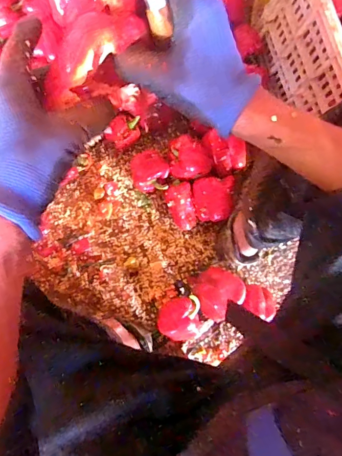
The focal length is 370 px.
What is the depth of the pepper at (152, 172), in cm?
78.1
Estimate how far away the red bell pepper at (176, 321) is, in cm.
73.9
